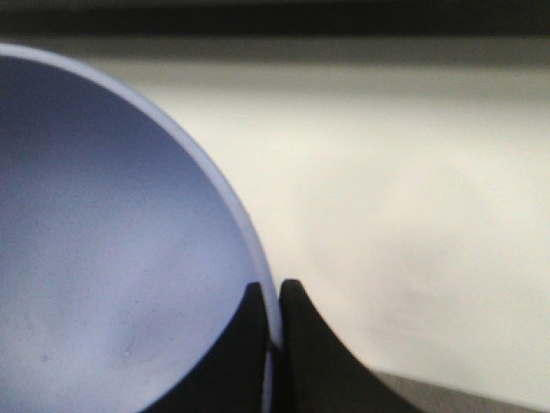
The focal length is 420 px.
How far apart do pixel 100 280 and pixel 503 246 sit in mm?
292

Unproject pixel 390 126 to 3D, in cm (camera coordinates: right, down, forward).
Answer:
(8.1, -5.1, 30.6)

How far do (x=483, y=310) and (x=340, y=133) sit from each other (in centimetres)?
19.1

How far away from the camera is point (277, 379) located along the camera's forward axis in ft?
0.317

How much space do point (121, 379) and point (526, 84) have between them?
0.282 meters

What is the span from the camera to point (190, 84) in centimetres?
33.2

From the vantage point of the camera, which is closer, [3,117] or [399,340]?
[3,117]

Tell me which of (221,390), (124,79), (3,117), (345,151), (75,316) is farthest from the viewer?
(124,79)

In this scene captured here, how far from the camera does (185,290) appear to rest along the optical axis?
0.142 m

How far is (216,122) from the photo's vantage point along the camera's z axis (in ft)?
1.116

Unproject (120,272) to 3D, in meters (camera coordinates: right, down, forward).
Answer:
(-0.054, 0.026, 0.146)

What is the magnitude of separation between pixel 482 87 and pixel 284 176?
0.510 ft

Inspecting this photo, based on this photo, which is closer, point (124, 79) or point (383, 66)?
point (383, 66)

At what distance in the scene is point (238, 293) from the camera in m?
0.135

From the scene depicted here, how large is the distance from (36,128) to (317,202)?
9.62 inches

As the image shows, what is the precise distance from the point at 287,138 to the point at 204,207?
0.204 meters

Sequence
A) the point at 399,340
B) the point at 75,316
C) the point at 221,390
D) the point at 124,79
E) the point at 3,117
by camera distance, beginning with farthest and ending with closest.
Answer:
1. the point at 399,340
2. the point at 124,79
3. the point at 75,316
4. the point at 3,117
5. the point at 221,390

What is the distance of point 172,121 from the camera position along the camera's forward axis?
126mm

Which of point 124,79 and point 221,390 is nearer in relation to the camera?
point 221,390

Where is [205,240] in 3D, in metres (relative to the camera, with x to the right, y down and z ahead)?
(-0.024, 0.014, 0.137)

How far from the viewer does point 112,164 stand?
0.449ft

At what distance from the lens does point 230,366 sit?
0.074 m

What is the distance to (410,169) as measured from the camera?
1.036 feet
